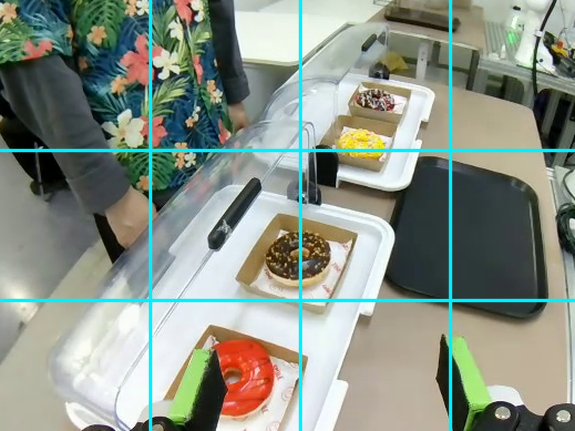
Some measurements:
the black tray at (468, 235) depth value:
609 mm
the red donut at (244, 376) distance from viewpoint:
416 mm
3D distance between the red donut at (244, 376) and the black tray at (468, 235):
422 mm
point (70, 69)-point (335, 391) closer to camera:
Point (335, 391)
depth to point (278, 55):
1173 mm
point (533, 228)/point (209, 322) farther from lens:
Point (533, 228)
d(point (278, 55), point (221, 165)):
823 mm
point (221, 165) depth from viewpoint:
474 mm
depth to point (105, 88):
536 mm
